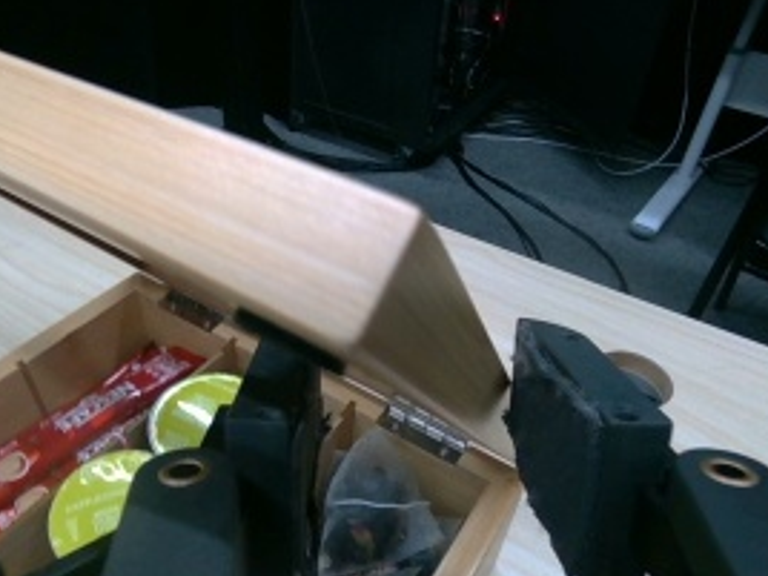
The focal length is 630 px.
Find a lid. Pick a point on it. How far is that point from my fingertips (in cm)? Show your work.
Where the fingertips would meet: pixel (412, 362), depth ~ 11.2 cm
Lid: pixel (259, 233), depth ~ 5.8 cm
Forward = object depth - fingertip depth = 5.8 - 11.2 = -5.4 cm
Right of the fingertips ~ -1.8 cm
Down from the fingertips ~ -1.5 cm
Total distance = sqrt(forward**2 + right**2 + down**2) = sqrt((-5.4)**2 + (-1.8)**2 + (-1.5)**2) = 5.9 cm
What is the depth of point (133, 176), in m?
0.063
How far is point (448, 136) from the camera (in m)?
1.837
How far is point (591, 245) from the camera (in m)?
1.624
